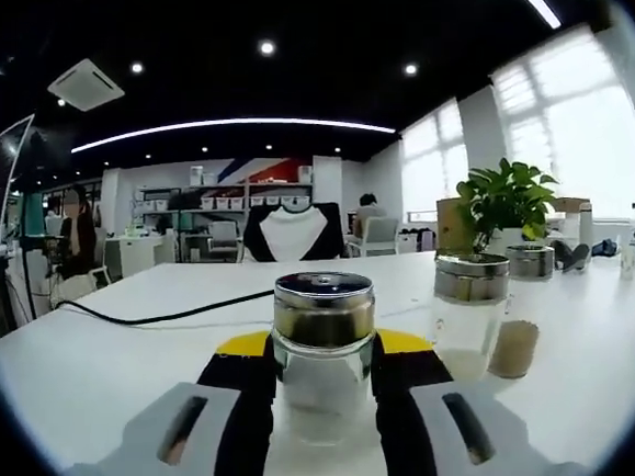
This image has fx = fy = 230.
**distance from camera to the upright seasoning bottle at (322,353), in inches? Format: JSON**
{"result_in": 3.2}

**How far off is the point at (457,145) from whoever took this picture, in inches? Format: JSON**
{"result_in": 98.2}

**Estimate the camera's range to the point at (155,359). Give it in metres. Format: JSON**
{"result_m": 0.186}

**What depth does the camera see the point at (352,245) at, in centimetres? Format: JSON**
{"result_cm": 262.4}

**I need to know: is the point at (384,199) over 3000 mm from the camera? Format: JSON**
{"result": true}

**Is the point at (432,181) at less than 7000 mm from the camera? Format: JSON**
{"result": true}

